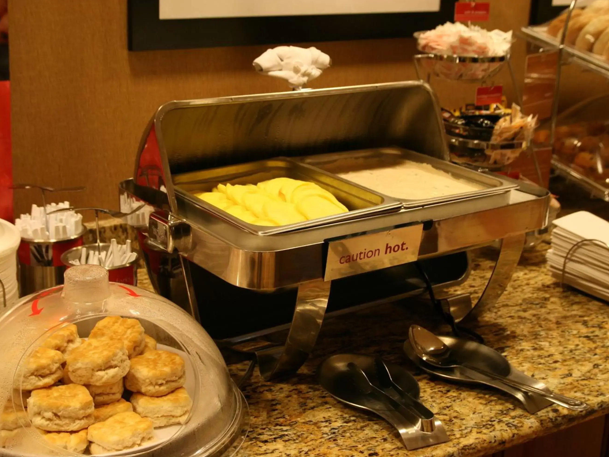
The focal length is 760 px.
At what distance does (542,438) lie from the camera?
1.27 metres

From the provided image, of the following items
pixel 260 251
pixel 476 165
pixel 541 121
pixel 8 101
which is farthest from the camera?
pixel 541 121

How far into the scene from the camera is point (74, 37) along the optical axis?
4.69ft

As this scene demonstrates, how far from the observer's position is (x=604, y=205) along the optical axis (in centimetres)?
218

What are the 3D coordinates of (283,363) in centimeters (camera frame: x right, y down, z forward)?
(-3, 21, 118)

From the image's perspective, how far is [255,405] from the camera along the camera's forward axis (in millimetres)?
1143

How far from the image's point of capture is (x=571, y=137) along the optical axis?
6.80 ft

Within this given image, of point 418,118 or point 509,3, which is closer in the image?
point 418,118

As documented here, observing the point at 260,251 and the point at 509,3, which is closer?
the point at 260,251

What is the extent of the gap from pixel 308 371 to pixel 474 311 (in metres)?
0.37

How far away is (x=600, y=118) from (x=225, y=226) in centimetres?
149

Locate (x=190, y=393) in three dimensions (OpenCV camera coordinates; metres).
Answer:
(-0.15, 0.22, 1.03)

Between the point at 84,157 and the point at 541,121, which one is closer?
the point at 84,157

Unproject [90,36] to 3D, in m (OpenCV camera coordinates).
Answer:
(-0.40, -0.36, 1.44)

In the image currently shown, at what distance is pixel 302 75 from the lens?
136 centimetres

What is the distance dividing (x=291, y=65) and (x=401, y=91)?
0.83ft

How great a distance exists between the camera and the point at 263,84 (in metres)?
1.69

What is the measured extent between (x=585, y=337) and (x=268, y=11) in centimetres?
91

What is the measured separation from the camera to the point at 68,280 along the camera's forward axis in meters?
1.01

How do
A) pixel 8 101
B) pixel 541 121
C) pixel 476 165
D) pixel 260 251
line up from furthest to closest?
pixel 541 121 → pixel 476 165 → pixel 8 101 → pixel 260 251

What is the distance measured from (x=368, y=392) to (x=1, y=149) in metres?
0.78

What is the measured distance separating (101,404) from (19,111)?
2.21ft

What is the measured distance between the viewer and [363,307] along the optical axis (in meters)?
1.37
